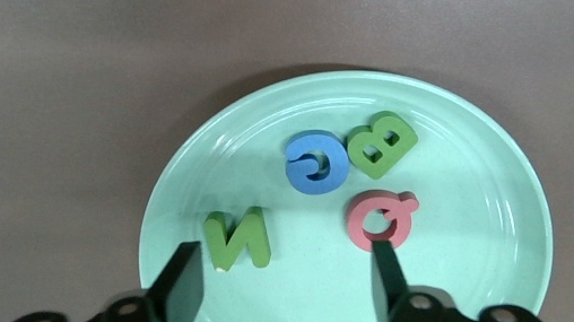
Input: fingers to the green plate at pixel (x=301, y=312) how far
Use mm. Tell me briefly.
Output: The separation between the fingertips and the green plate at pixel (x=301, y=312) measures 91 millimetres.
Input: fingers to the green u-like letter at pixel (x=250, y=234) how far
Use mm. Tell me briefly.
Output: The separation between the fingertips and the green u-like letter at pixel (x=250, y=234) measures 58 millimetres.
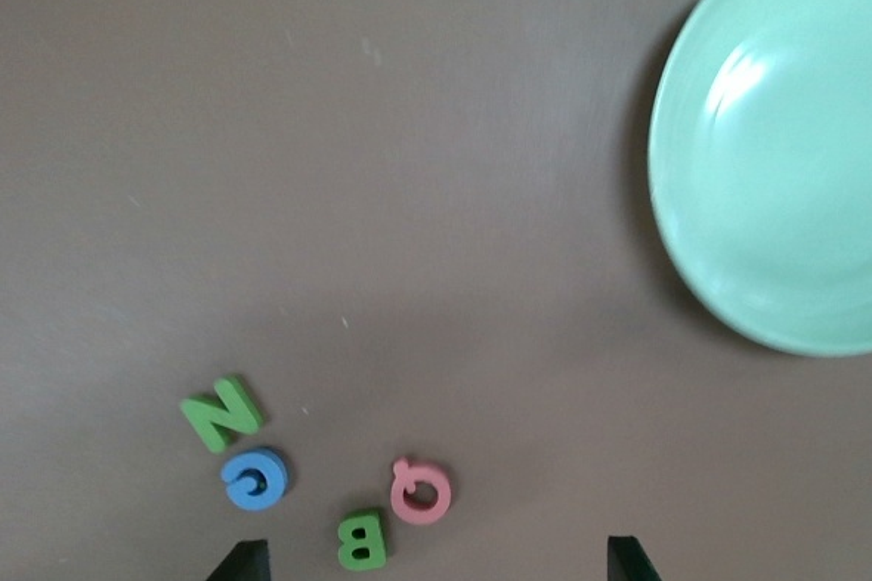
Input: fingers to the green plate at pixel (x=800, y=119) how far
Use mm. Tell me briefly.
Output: The separation between the fingertips and the green plate at pixel (x=800, y=119) measures 265 millimetres.
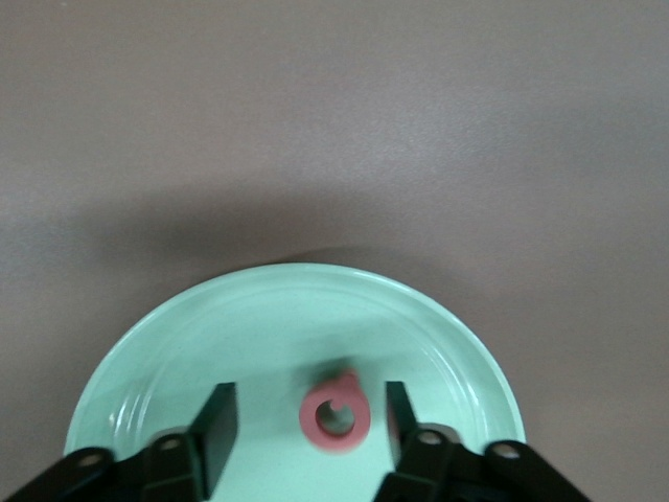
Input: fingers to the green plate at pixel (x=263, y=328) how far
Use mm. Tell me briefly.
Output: The separation between the fingertips and the green plate at pixel (x=263, y=328) measures 37 millimetres.
